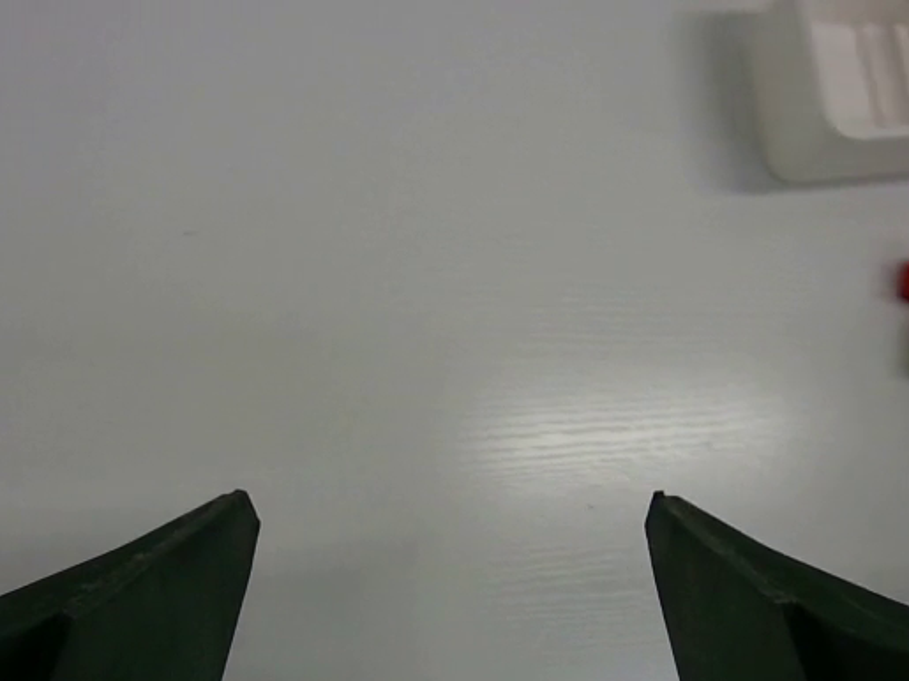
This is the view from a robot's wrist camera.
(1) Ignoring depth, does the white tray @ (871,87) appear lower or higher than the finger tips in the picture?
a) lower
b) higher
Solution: b
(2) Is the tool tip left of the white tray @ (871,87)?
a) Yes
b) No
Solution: a
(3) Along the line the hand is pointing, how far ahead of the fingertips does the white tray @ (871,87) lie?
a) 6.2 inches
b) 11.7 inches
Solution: b
